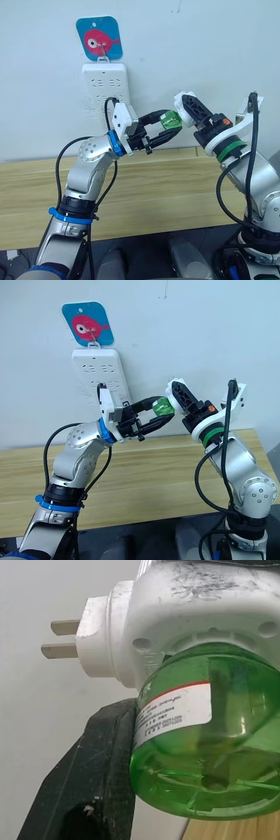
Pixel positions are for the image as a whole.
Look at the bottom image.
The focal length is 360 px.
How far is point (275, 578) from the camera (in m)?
0.092
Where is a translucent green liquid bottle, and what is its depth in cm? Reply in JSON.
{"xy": [216, 736], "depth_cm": 7.1}
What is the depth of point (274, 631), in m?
0.091
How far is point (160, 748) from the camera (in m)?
0.073
